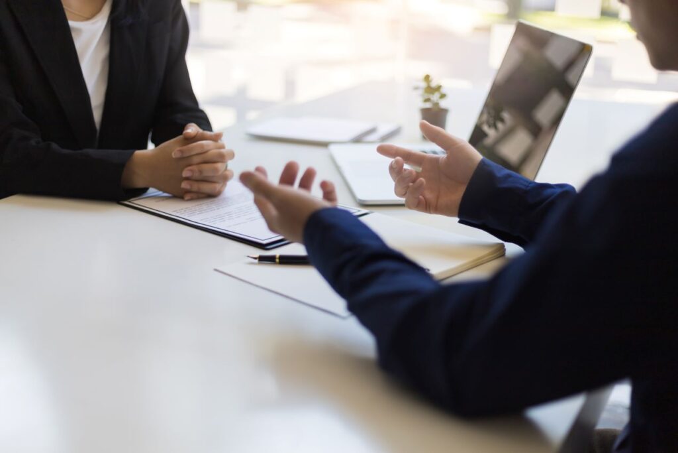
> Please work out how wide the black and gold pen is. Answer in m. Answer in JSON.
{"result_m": 0.01}
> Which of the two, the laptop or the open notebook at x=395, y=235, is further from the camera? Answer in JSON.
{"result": "laptop"}
